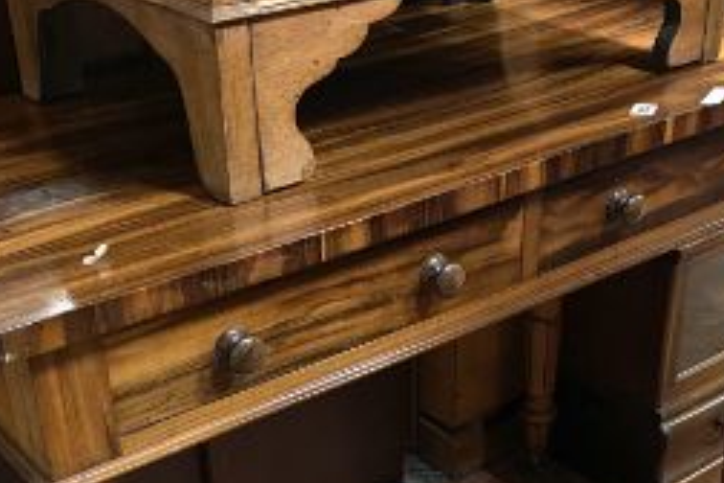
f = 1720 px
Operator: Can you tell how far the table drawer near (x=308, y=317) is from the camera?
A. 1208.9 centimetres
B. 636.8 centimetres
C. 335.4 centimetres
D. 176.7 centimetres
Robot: D
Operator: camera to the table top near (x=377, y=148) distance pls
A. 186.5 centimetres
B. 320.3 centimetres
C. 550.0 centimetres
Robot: A
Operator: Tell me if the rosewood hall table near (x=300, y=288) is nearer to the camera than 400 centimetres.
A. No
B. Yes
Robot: B
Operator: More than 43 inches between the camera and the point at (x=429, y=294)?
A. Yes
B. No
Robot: A
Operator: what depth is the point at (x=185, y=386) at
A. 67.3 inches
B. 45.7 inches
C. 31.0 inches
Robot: A
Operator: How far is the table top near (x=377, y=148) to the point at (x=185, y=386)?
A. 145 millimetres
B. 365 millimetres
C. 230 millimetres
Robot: B
